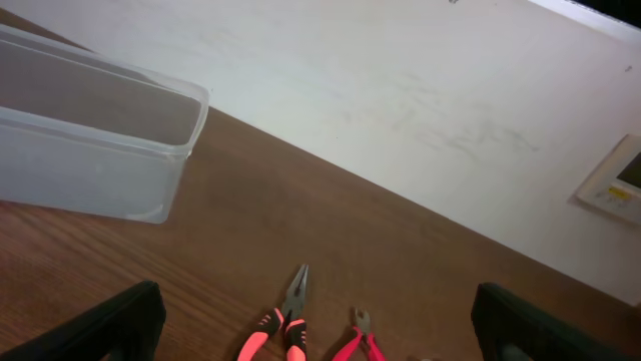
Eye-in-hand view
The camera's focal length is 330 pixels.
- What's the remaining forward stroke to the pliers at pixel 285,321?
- 13.5 cm
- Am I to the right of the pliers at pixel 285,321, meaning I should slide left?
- yes
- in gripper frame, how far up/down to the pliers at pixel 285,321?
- down by 16.0 cm
